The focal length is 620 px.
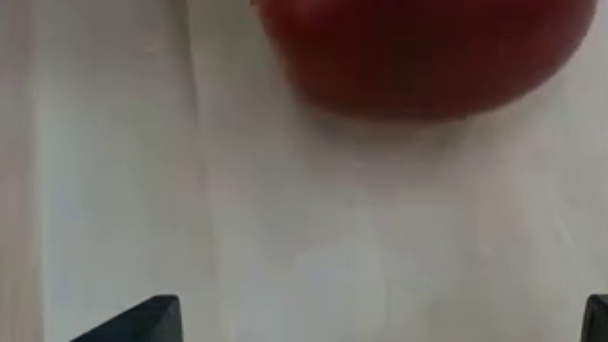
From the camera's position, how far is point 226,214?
0.549 ft

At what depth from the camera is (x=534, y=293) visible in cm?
15.3

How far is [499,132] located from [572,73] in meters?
0.028

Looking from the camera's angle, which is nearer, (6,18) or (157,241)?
(157,241)

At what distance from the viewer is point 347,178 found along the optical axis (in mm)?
168

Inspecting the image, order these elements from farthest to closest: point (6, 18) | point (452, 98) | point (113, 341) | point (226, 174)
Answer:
point (6, 18)
point (226, 174)
point (452, 98)
point (113, 341)

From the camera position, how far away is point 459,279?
15.6cm

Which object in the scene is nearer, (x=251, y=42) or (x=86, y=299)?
(x=86, y=299)

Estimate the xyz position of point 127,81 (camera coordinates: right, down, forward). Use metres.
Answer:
(-0.050, -0.025, 0.184)

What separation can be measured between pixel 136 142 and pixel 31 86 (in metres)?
0.037

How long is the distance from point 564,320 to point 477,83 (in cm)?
6.3

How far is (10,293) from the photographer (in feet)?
0.539

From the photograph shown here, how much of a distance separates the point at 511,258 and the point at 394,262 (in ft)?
0.099

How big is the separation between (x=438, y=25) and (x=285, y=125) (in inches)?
2.10

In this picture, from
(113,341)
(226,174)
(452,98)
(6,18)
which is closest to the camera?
(113,341)

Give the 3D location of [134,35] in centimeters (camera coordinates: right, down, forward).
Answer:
(-4.9, -3.9, 18.9)

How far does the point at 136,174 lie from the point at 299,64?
0.188 feet

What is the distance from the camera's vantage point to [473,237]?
0.523ft

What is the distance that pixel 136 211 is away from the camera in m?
0.170

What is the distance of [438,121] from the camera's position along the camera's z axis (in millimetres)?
159

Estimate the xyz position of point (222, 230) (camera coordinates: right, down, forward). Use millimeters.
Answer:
(-21, 16, 166)

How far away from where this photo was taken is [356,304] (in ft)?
0.511

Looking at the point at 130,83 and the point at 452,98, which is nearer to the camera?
the point at 452,98
